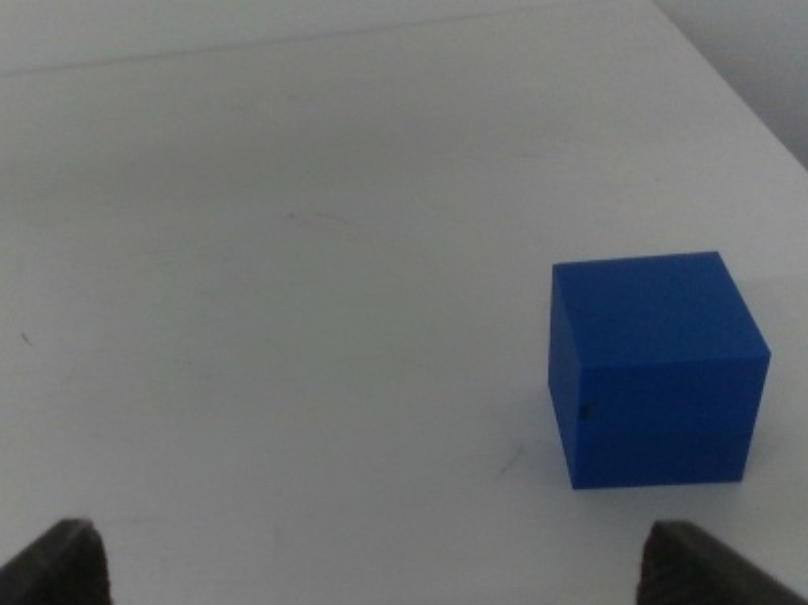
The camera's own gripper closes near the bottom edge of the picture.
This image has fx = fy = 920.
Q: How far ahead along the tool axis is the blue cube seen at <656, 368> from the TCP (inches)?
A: 5.4 in.
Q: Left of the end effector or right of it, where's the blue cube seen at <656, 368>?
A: Right.
